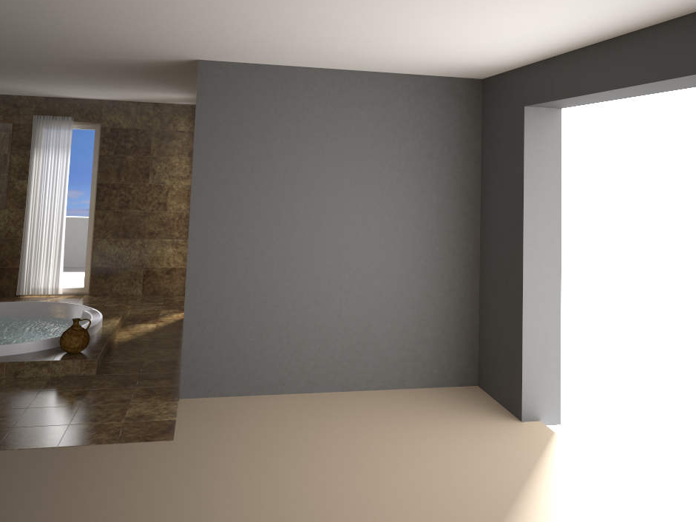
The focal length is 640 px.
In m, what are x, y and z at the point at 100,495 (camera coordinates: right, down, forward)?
(-1.27, 1.16, 3.66)

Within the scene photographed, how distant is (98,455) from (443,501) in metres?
1.99

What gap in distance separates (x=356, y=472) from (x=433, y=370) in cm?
159

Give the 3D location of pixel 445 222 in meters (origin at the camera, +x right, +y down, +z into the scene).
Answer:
(0.80, -0.31, 5.28)

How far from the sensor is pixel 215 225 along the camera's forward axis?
4893 millimetres

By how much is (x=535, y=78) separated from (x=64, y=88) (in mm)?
5232

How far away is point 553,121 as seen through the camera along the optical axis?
4557 millimetres

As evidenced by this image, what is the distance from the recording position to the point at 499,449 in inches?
171

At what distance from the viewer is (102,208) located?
8320mm

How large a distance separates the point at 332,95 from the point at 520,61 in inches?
58.4

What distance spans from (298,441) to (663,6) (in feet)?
10.8

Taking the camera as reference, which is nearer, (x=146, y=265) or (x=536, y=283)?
(x=536, y=283)

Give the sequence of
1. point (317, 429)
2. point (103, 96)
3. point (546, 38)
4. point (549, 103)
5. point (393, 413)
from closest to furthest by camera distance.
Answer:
point (546, 38) → point (549, 103) → point (317, 429) → point (393, 413) → point (103, 96)

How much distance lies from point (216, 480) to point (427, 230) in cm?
240

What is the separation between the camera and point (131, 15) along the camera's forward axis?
3.29 metres

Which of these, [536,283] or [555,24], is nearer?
[555,24]

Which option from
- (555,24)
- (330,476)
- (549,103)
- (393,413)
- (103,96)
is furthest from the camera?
(103,96)

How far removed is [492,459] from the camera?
421 cm

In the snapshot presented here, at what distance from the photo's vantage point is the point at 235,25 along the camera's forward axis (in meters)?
3.45

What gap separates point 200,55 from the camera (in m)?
4.51

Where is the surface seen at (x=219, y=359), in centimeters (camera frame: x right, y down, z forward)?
(-95, 70, 505)

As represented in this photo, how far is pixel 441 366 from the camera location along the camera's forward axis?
5432 millimetres

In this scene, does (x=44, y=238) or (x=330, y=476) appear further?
(x=44, y=238)
